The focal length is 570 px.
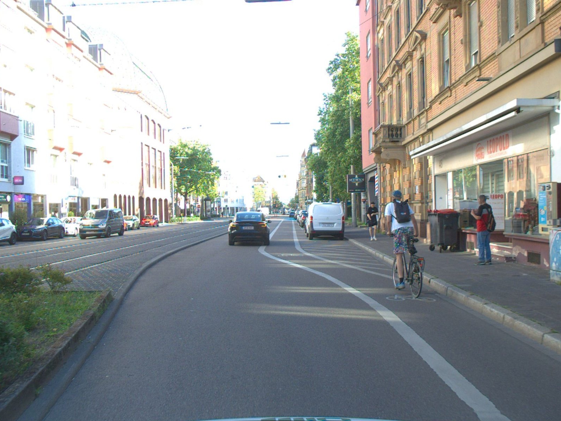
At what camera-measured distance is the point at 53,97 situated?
148 ft

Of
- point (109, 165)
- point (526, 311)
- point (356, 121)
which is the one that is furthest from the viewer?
point (109, 165)

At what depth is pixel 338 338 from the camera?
7.12m

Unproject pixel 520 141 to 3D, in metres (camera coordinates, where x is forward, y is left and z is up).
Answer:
(13.81, -5.84, 1.59)

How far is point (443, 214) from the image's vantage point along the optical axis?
1849 centimetres

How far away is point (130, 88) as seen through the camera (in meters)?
70.3

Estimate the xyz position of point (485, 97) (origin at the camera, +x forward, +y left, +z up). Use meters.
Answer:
(15.68, -5.65, 2.99)

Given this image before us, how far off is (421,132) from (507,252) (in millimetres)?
8800

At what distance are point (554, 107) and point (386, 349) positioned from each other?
7.77 metres

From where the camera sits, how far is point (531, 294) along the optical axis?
9.77 metres

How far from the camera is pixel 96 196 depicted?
5611 cm

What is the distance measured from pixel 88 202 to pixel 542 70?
4856cm

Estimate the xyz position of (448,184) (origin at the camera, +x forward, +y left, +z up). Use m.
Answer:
(19.95, -5.92, 0.89)

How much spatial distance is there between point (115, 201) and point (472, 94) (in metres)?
51.6

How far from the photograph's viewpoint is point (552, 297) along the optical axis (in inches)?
370

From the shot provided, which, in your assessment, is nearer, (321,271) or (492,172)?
(321,271)

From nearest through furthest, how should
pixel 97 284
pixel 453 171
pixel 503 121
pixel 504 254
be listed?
pixel 97 284, pixel 503 121, pixel 504 254, pixel 453 171

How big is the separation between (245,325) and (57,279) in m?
3.39

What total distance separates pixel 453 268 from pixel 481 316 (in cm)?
549

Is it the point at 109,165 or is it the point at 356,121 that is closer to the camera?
the point at 356,121

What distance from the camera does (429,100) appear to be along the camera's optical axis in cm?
2272

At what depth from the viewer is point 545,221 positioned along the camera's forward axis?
11.9 meters

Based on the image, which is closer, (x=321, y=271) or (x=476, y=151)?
(x=321, y=271)
